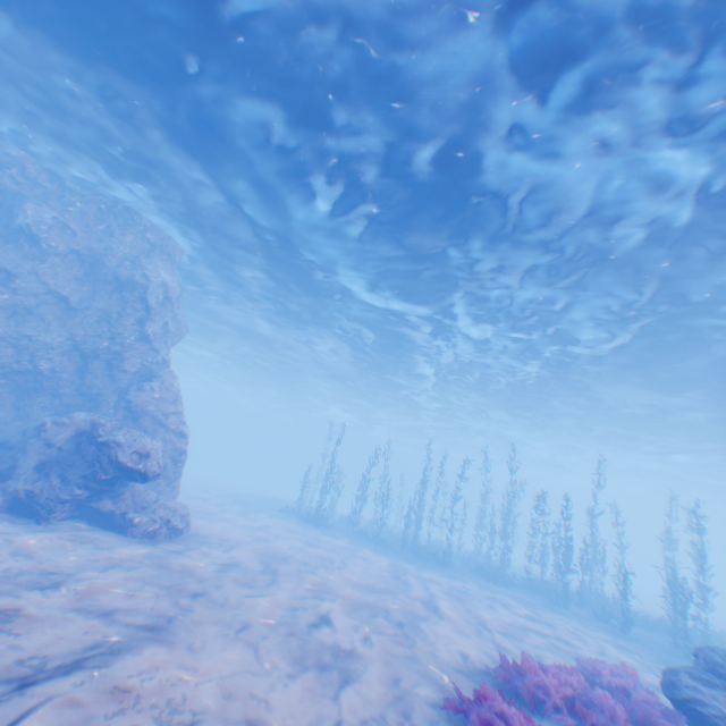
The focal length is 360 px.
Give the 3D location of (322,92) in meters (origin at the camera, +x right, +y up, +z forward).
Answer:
(-1.10, 7.36, 9.88)

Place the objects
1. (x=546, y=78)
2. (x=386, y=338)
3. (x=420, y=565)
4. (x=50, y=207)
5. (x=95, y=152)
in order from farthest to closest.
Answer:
(x=386, y=338), (x=420, y=565), (x=50, y=207), (x=95, y=152), (x=546, y=78)

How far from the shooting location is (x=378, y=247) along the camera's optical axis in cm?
1554

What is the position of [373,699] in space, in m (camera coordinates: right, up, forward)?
(0.18, -5.47, 5.90)

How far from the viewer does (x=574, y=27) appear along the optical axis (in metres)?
7.37

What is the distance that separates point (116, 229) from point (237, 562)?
15.6m

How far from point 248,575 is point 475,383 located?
21.9 meters

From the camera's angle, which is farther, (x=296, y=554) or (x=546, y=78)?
(x=296, y=554)

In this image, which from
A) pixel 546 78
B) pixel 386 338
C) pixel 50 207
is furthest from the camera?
pixel 386 338

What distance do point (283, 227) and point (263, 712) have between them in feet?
50.6

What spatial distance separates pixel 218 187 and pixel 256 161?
8.87 ft

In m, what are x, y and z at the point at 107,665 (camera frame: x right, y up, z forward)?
(-3.53, -4.17, 5.01)

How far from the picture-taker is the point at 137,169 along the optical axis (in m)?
14.7

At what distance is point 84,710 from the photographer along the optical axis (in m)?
4.14

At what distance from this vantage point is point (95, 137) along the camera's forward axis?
13.6 meters

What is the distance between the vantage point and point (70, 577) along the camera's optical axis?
24.1ft

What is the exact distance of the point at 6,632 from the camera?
16.9 ft

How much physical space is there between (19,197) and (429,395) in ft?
97.6

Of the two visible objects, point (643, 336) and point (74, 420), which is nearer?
point (74, 420)

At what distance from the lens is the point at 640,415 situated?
2594 cm

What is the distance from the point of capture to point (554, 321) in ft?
57.3

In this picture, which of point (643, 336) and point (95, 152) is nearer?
point (95, 152)

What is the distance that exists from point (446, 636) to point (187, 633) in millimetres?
6787
